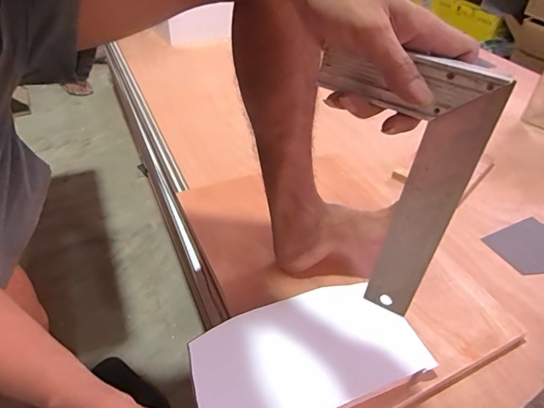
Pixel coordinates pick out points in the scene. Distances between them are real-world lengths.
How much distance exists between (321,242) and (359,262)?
9.6cm

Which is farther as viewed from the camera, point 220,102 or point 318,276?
point 220,102

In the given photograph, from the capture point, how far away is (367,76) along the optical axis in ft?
1.027

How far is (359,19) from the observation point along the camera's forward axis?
27.0cm

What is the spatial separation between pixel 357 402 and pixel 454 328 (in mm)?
188

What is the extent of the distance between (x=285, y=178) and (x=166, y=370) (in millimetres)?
695

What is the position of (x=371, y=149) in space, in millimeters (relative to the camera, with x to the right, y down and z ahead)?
(231, -127, 939)

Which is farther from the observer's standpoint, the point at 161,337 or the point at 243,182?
the point at 161,337

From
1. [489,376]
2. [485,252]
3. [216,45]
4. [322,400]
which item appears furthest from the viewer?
[216,45]

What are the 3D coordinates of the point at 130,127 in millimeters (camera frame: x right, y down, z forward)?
(-628, -339, 1814)

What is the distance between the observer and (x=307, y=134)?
542 millimetres

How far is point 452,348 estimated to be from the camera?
0.538 meters

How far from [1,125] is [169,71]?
86.2 cm

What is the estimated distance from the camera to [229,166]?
0.865 m

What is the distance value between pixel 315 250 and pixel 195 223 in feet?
0.740

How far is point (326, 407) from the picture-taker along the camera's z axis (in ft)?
1.516

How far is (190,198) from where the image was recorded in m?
0.769

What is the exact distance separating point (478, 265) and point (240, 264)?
392mm

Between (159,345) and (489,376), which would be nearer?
(489,376)

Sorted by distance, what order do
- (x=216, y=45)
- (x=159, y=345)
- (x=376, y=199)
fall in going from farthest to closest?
(x=216, y=45), (x=159, y=345), (x=376, y=199)

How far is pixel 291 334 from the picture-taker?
52.2cm

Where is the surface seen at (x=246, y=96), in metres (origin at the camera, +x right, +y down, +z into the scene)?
(-0.033, -0.137, 0.519)

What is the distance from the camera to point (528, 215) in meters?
0.775
